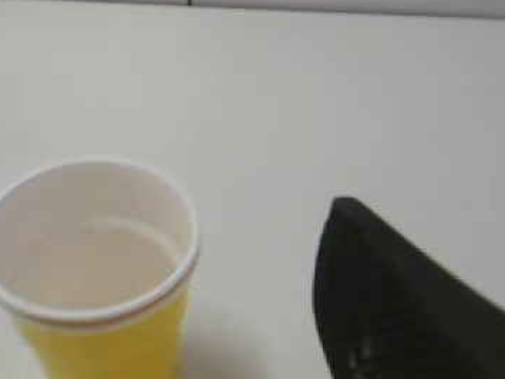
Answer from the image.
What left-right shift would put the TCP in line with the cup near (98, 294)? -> Left by 1.7cm
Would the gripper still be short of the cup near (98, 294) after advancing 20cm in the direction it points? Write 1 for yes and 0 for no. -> 0
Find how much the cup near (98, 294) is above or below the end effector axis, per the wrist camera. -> Down by 9.4cm
